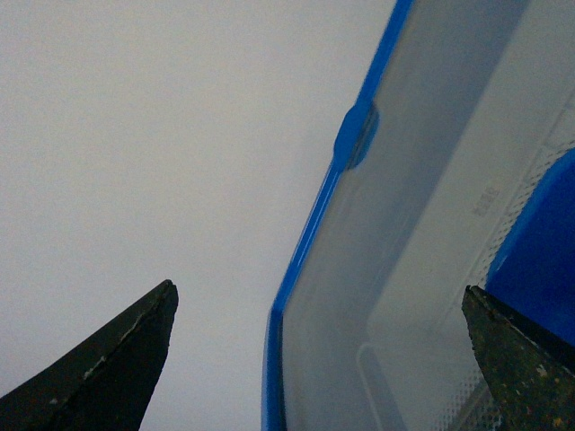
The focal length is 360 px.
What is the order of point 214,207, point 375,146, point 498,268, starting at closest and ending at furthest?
point 498,268 < point 375,146 < point 214,207

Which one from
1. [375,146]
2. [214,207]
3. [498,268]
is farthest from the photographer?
[214,207]

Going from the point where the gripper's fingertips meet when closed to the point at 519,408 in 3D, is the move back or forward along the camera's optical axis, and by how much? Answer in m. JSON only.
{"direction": "back", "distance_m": 0.025}

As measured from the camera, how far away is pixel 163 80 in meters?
0.406

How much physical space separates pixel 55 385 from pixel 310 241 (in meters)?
0.384

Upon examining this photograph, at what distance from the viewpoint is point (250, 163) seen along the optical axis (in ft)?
1.432

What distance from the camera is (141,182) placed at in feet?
1.446

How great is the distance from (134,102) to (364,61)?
26.8 centimetres

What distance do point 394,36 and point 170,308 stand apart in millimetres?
398

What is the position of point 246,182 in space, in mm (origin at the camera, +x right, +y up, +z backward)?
(-50, 47, -444)

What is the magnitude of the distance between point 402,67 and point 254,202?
22.4 cm

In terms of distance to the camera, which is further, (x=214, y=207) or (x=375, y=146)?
(x=214, y=207)

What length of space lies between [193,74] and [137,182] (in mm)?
148

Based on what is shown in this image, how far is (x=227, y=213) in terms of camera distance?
1.493 feet

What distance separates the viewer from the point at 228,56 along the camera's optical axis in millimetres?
400

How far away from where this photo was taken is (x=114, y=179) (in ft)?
1.435

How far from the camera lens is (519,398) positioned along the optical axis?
7.7cm

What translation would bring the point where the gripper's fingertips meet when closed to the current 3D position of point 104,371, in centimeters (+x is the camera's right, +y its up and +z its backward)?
(-4.3, -0.7, 3.5)

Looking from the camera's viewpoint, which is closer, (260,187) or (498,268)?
(498,268)

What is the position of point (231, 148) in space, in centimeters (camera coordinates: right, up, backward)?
(-6.7, 8.7, -43.1)

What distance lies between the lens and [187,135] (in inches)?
16.74

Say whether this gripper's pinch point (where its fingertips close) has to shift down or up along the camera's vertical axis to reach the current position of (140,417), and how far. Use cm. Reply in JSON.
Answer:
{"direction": "down", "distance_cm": 2.5}

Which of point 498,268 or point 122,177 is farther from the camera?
point 122,177

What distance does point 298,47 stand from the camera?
0.398 m

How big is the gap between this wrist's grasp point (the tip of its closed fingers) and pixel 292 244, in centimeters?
36.8

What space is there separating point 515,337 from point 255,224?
0.394 metres

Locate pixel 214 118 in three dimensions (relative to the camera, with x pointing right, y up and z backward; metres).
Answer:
(-0.086, 0.120, -0.419)
